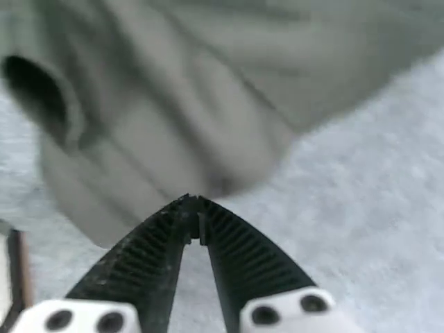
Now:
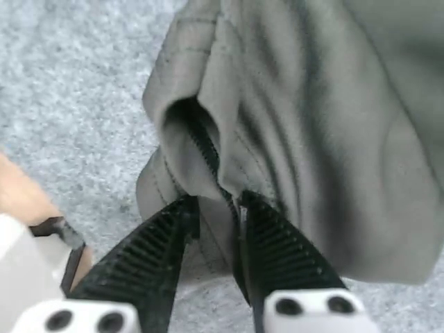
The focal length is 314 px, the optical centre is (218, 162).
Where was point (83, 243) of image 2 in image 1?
[12, 228]
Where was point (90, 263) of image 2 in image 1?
[27, 246]
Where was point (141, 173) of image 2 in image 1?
[38, 154]
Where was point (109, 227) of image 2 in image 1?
[31, 209]
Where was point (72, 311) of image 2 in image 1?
on the gripper
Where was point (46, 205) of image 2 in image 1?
out of view
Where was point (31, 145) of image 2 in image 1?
out of view
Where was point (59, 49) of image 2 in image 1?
out of view
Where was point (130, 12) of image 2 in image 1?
out of view
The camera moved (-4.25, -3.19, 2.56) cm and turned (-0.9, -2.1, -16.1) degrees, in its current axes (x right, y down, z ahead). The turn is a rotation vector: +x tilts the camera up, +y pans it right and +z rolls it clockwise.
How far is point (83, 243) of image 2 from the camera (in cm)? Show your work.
Match in image 1: (12, 228)
Lens distortion: small
Without the rotation = (12, 228) rotated by (0.9, 2.1, 16.1) degrees = (19, 165)
Shift in y = 165 - 243 = -78 px
Pixels from centre = 165 - 162 = 3 px
Depth = (focal length · move down - pixels from centre · move ahead) / shift = (314 · (-3.19) - 3 · 2.56) / (-78) = (-1001.66 - 7.68) / (-78) = -1009.34 / (-78) = 12.9 cm
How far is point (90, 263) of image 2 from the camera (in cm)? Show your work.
Match in image 1: (27, 246)
Lens distortion: small
Without the rotation = (27, 246) rotated by (0.9, 2.1, 16.1) degrees = (28, 186)
Shift in y = 186 - 263 = -77 px
Pixels from centre = 186 - 162 = 24 px
Depth = (focal length · move down - pixels from centre · move ahead) / shift = (314 · (-3.19) - 24 · 2.56) / (-77) = (-1001.66 - 61.44) / (-77) = -1063.1 / (-77) = 13.8 cm
